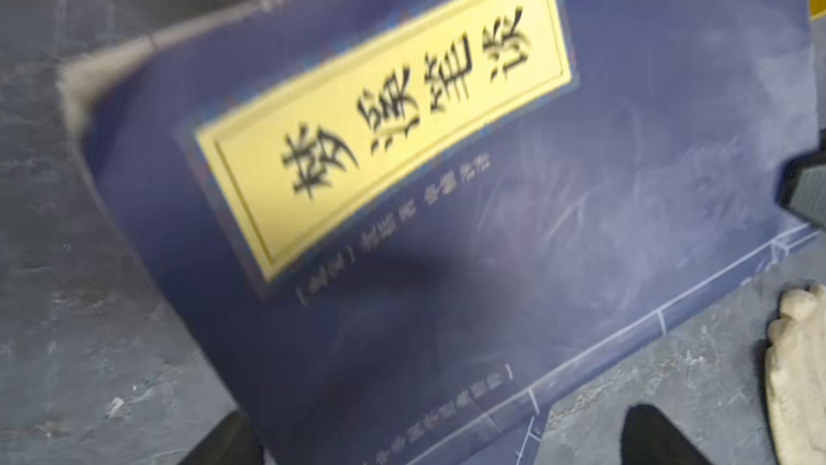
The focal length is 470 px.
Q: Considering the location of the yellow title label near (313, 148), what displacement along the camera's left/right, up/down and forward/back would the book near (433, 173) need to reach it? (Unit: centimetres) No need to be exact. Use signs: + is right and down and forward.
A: [-2, +0, -2]
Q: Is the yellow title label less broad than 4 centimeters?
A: Yes.
